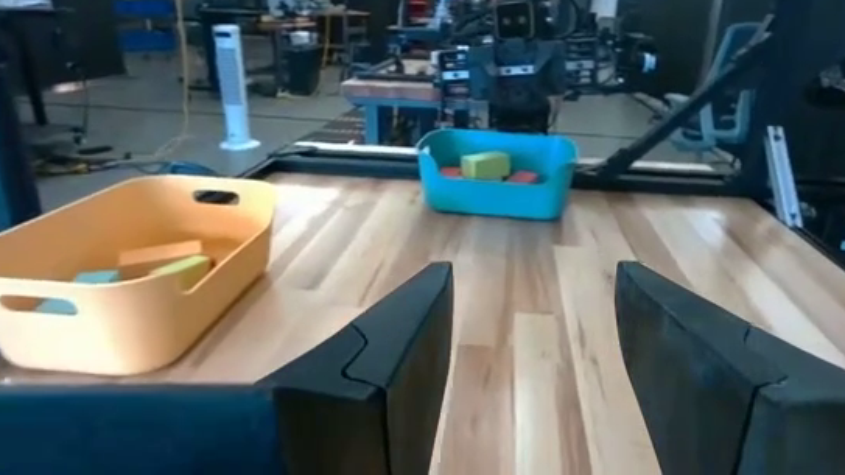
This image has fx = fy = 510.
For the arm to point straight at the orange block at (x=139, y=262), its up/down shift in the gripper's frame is 14.0 centimeters down.
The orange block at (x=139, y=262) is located 44.5 centimeters from the end effector's fingertips.
